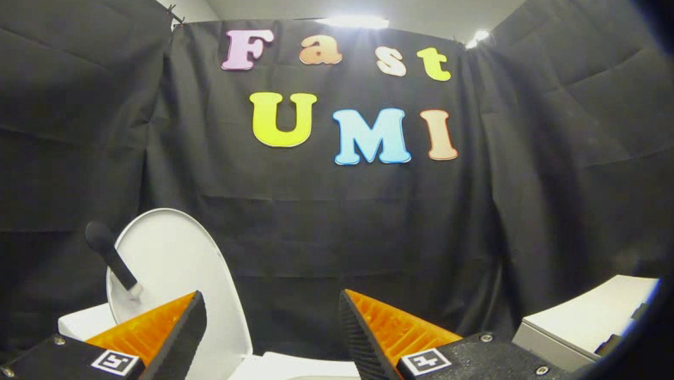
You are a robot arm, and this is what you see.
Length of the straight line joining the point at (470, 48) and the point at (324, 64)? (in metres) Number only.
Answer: 0.97
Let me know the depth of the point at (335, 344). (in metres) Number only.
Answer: 1.13
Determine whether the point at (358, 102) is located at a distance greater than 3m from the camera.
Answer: no
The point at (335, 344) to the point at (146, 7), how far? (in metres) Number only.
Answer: 2.14
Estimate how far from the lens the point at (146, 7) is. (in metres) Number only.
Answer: 0.89
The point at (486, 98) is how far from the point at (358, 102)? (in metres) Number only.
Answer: 0.72
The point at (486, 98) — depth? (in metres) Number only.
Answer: 1.29
